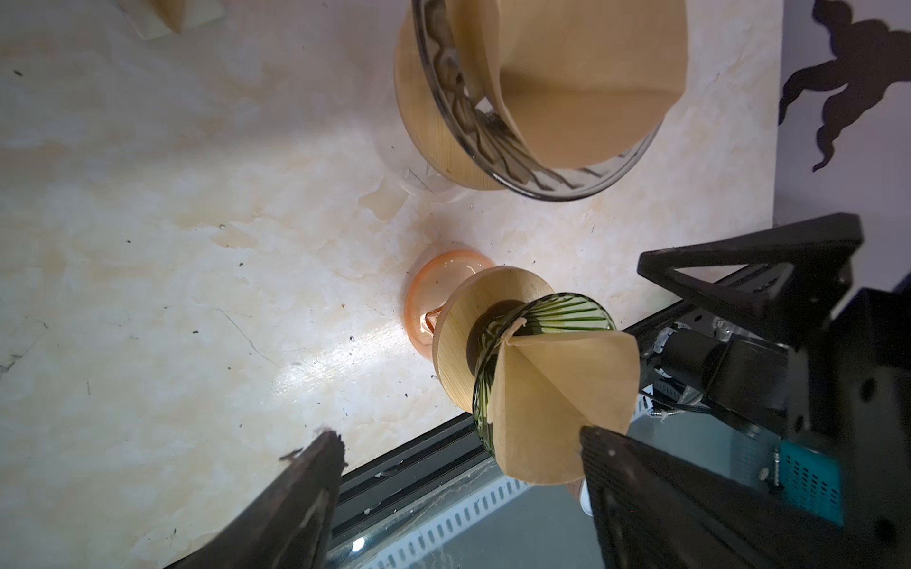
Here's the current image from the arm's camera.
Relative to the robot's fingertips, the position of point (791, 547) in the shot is lower.
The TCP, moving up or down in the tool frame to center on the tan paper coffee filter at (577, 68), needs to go 10cm up.
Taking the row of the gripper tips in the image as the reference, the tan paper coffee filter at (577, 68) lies above it.
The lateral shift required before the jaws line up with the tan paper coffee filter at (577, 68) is 6cm right.
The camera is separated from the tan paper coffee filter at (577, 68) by 15cm.
